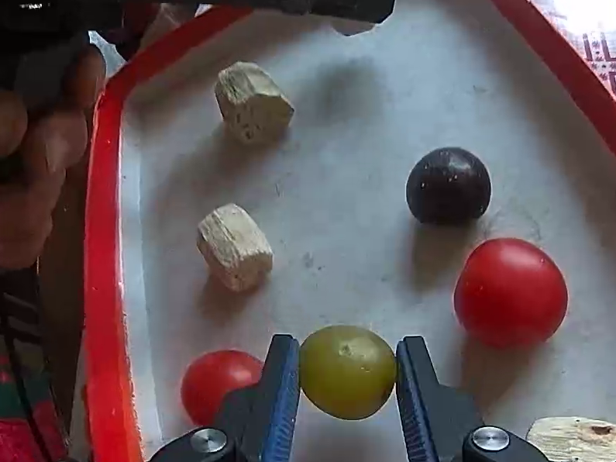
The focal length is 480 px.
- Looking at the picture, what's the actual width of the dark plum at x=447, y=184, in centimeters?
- roughly 3 centimeters
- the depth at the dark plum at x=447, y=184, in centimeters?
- roughly 15 centimeters
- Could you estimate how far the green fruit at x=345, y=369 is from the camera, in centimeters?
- roughly 12 centimeters
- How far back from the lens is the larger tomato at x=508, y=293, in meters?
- roughly 0.12 meters
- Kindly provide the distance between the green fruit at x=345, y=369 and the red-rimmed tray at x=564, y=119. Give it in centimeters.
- roughly 12 centimeters
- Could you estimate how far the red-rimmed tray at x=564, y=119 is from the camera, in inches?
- roughly 6 inches
